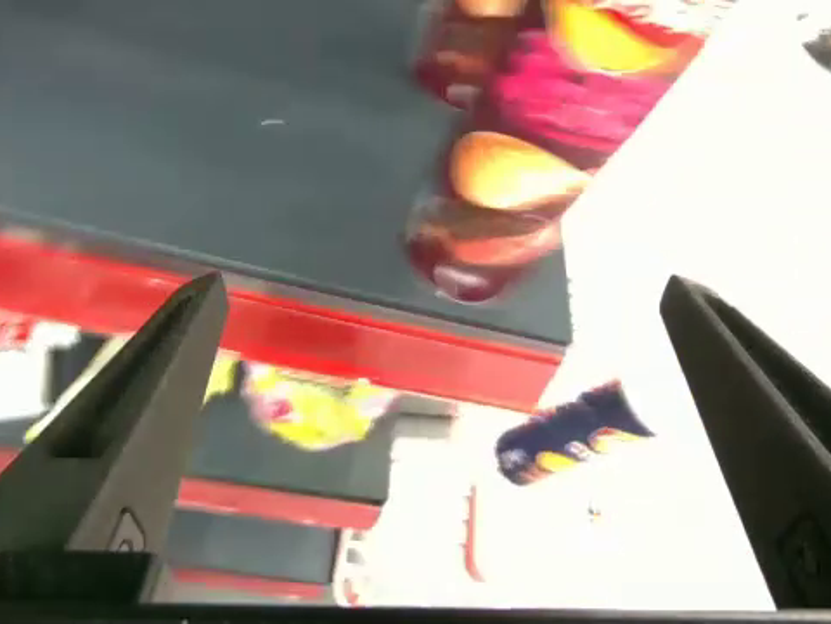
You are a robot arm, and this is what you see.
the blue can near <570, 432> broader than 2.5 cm Yes
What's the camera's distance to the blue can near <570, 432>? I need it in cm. Approx. 50 cm
